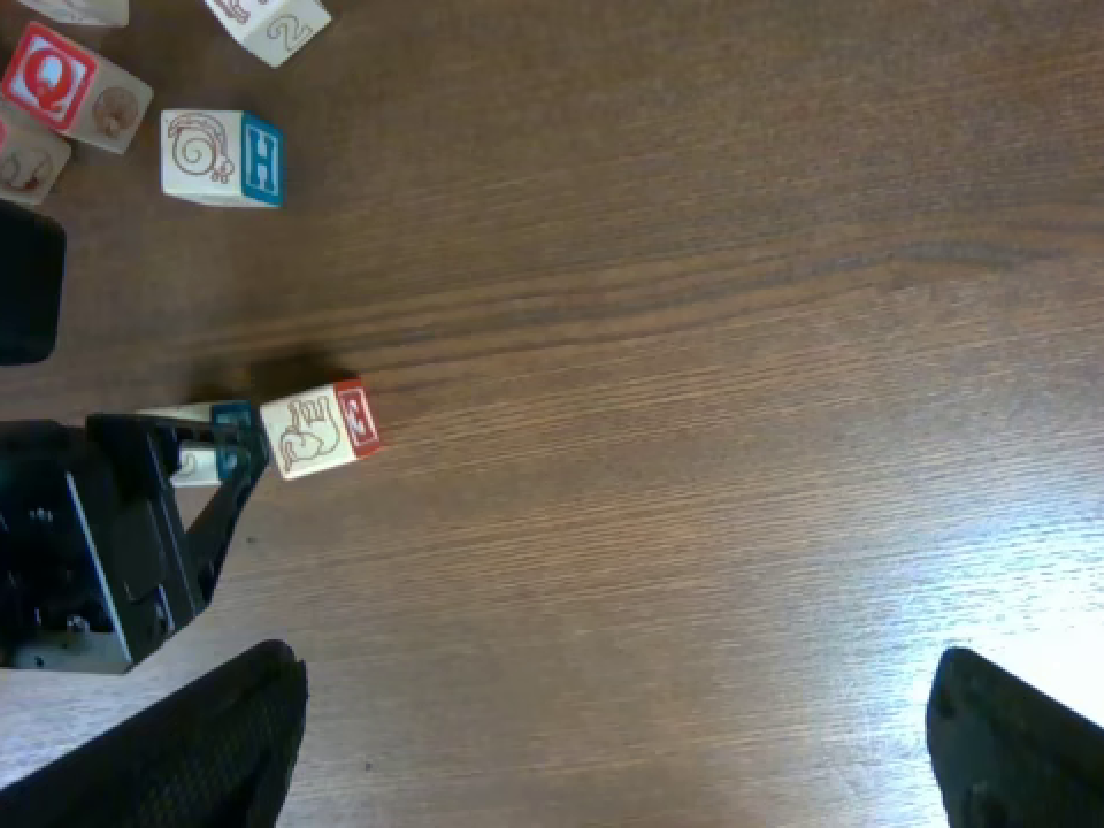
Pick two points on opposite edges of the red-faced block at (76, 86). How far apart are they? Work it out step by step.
Real size ≈ 3.3 cm
Edge pixels: (53, 130), (95, 53)
Apparent size = sqrt((95 - 53)^2 + (130 - 53)^2) = 88 px
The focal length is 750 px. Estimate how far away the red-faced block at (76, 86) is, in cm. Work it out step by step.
Distance = focal length * real size / apparent size = 750 * 3.3 / 88 = 28.1 cm
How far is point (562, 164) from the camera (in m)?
0.293
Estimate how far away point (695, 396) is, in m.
0.299
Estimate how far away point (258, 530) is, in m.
0.317
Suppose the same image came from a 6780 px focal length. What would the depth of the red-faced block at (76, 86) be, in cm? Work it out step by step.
Distance = focal length * real size / apparent size = 6780 * 3.3 / 88 = 254.2 cm
